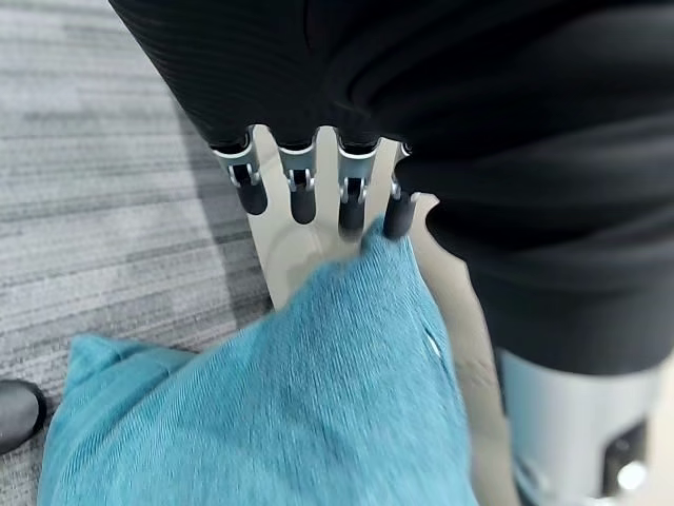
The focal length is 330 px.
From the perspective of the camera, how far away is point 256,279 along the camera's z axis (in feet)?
2.033

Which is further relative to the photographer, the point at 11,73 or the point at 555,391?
the point at 11,73

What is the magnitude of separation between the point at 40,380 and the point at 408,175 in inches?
23.91

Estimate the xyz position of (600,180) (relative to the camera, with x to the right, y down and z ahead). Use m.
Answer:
(0.035, -0.012, 0.045)

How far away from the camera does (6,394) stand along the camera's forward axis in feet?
1.373

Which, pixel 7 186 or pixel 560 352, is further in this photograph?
pixel 7 186

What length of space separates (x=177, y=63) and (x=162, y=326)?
0.544 metres

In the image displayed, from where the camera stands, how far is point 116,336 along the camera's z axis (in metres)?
0.501

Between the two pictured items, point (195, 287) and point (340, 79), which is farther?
point (195, 287)

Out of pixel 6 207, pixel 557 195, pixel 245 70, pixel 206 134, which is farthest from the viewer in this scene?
pixel 6 207

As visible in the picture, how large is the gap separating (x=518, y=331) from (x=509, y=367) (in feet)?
0.034

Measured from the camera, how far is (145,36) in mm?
65

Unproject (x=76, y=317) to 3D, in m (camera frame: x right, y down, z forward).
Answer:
(-0.398, 0.068, 0.491)

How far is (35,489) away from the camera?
423mm

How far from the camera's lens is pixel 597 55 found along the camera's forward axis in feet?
0.127

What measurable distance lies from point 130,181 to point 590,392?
68.4 centimetres

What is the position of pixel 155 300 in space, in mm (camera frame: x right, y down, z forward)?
(-307, 47, 537)

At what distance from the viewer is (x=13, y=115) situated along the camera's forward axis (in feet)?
1.735

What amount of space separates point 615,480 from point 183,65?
0.403 feet

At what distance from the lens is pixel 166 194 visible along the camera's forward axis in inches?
23.33

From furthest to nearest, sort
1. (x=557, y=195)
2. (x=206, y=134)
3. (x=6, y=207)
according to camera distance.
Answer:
(x=6, y=207), (x=206, y=134), (x=557, y=195)

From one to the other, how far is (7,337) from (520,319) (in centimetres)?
63.8

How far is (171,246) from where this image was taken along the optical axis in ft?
1.871
